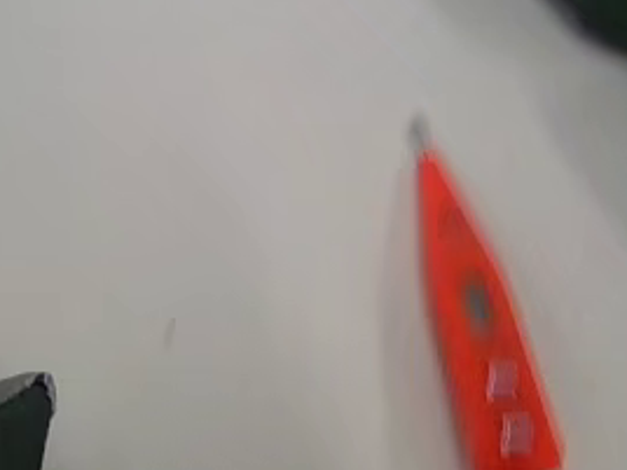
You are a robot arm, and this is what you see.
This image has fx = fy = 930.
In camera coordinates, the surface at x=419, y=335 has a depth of 195mm.
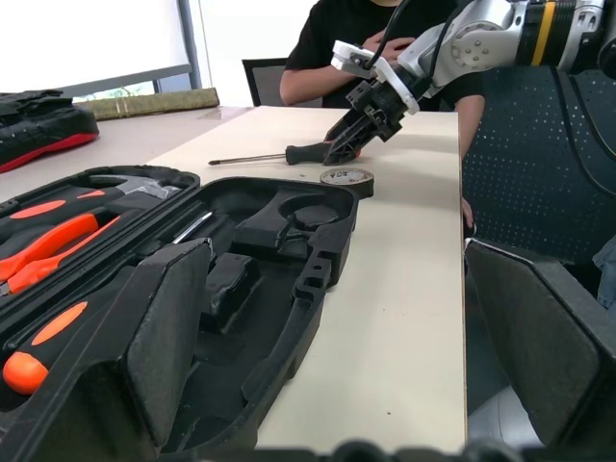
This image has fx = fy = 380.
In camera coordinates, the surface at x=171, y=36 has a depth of 1224mm.
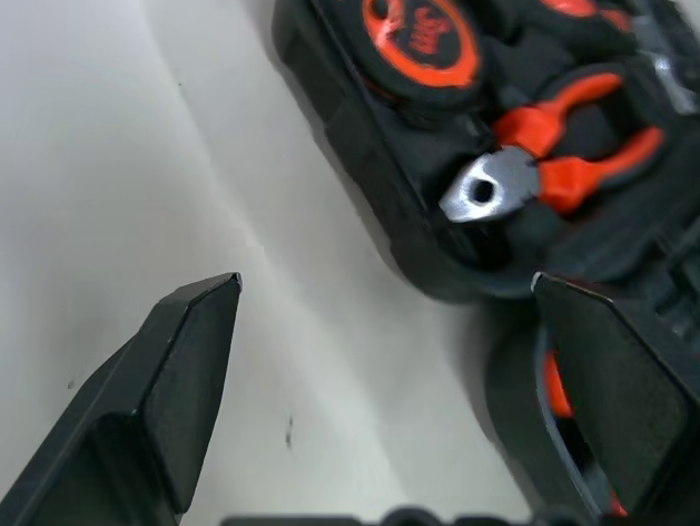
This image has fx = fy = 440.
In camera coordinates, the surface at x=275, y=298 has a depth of 130mm.
